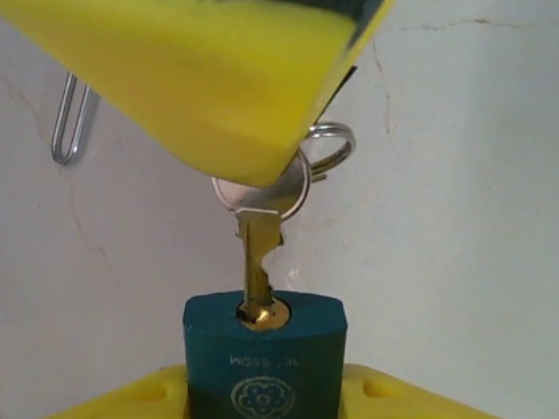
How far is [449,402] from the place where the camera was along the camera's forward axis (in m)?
0.077

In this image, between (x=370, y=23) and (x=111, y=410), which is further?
(x=111, y=410)

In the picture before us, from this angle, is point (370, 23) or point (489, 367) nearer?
point (370, 23)

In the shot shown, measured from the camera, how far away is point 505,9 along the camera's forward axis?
0.160m

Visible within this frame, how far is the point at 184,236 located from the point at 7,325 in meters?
0.141

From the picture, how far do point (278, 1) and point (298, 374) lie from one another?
2.19 inches

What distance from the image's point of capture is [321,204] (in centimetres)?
19.0

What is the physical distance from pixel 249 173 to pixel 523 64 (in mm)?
126

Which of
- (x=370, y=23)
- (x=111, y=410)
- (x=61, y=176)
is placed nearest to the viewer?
(x=370, y=23)

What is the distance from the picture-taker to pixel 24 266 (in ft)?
0.923

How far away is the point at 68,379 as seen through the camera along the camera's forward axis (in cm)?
26.0

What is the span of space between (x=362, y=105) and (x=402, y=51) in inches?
0.87

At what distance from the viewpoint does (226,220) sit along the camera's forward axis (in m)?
0.212

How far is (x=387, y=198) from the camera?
7.01 inches

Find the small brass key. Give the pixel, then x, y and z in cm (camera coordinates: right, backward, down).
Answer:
[260,260], at (-0.3, -7.7, 0.7)

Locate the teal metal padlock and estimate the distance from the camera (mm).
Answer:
[264, 366], 75 mm

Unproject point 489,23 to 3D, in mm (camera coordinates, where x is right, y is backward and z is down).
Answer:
(65, -162, -58)

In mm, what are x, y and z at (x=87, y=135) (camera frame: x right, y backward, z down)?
(-96, -257, -37)

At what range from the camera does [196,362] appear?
0.079 metres
